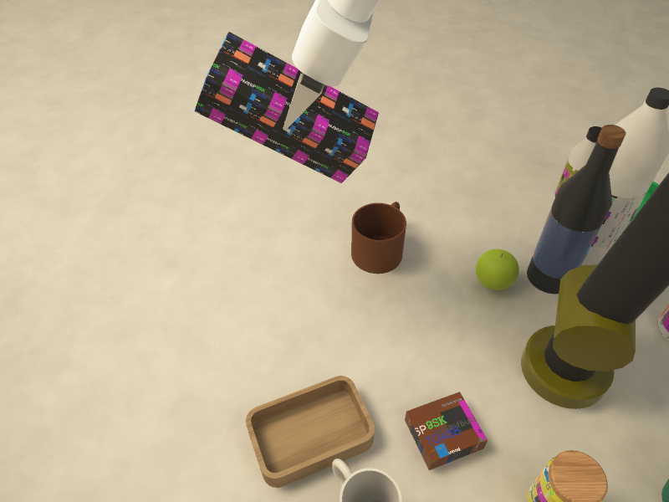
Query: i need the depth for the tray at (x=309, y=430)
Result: 768 mm from the camera.
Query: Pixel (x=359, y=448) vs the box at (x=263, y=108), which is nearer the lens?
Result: It's the box at (x=263, y=108).
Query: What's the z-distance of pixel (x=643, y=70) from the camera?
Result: It's about 1388 mm away.
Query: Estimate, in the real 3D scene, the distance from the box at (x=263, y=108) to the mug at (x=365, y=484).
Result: About 460 mm, straight-line.
